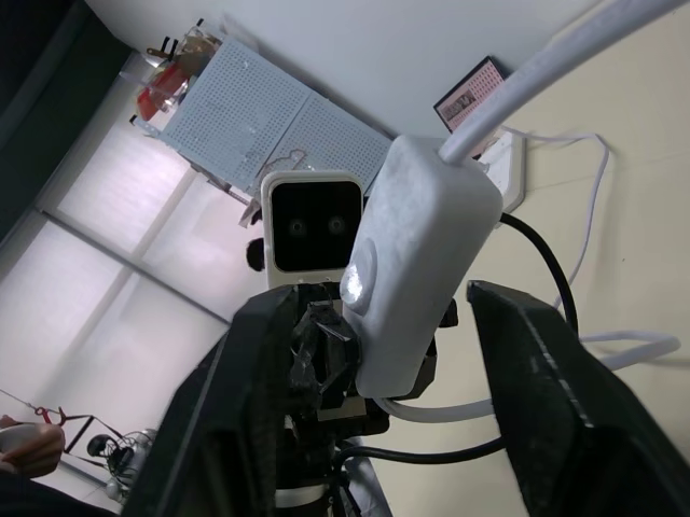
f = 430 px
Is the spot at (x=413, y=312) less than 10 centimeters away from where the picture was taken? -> yes
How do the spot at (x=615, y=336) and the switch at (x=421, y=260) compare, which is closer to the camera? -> the switch at (x=421, y=260)
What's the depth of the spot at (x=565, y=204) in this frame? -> roughly 44.2 centimeters
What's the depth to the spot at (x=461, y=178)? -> roughly 7.2 centimeters
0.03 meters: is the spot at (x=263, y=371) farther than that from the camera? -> yes
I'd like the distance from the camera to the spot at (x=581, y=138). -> roughly 47.9 centimeters
